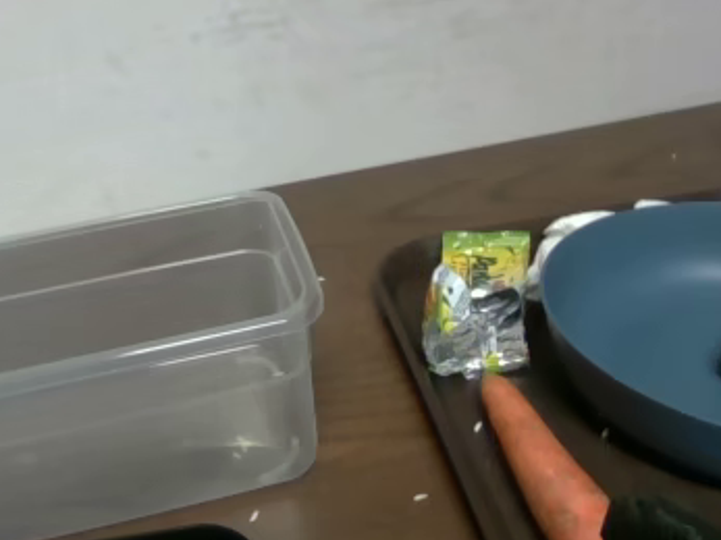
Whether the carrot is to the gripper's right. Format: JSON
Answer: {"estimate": true}
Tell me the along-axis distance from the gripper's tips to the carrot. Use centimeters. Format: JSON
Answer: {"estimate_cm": 12.7}
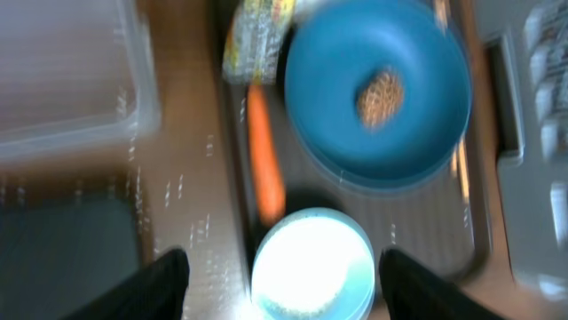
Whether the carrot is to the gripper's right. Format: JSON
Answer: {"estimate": false}
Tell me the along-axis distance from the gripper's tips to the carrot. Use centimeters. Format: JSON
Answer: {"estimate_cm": 17.6}
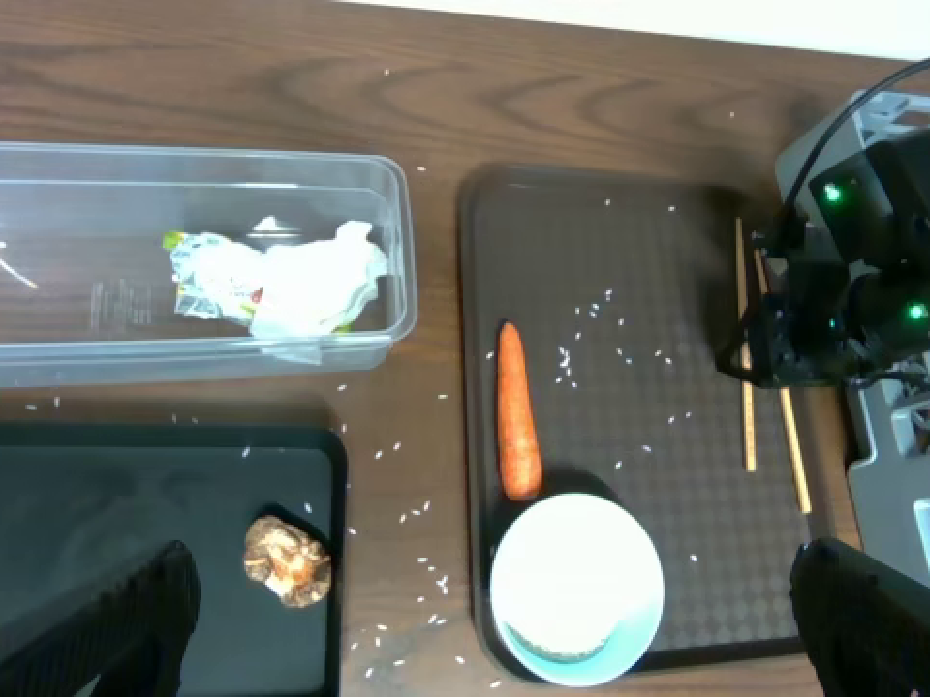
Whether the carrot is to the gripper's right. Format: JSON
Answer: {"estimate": true}
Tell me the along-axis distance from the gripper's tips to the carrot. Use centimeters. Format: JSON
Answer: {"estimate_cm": 31.7}
